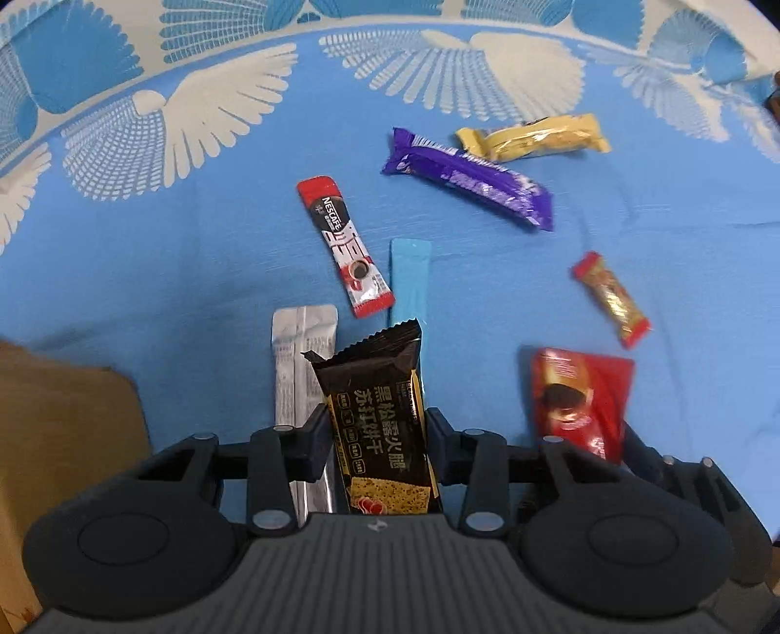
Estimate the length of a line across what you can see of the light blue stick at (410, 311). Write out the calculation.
True size ≈ 2.1 cm
Endpoints: (390, 310), (426, 312)
Size in pixels = sqrt((426 - 390)^2 + (312 - 310)^2) = 36 px
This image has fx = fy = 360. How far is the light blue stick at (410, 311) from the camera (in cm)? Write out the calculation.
Depth = focal length * true size / size in pixels = 360 * 2.1 / 36 = 21.0 cm
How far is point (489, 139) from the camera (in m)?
0.221
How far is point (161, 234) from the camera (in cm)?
22.1
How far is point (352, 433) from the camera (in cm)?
14.0
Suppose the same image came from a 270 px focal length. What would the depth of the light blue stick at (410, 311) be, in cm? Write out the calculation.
Depth = focal length * true size / size in pixels = 270 * 2.1 / 36 = 15.8 cm
